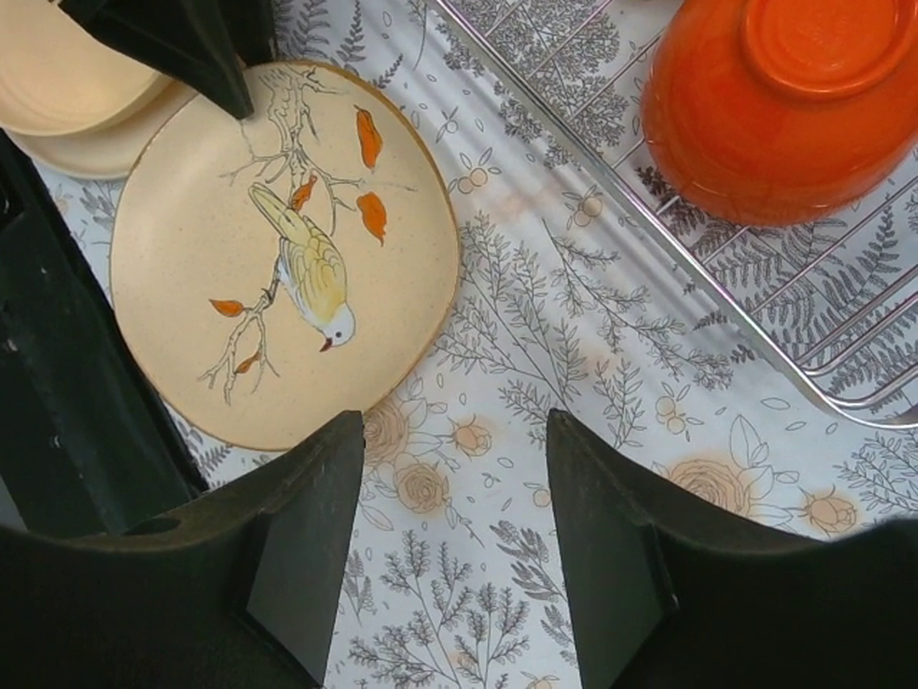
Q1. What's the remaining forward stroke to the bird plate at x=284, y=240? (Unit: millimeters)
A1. About 166 millimeters

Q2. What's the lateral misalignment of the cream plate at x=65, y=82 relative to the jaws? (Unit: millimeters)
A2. 238 millimeters left

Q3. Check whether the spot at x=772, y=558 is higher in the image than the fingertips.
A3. Nope

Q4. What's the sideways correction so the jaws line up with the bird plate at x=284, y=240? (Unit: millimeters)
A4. 96 millimeters left

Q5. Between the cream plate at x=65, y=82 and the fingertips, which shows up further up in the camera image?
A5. The cream plate at x=65, y=82

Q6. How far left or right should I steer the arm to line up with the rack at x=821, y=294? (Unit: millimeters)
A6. 169 millimeters right

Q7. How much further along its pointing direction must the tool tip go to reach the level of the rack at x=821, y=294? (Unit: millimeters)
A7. About 106 millimeters

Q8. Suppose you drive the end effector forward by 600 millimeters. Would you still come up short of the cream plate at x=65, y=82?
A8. Nope

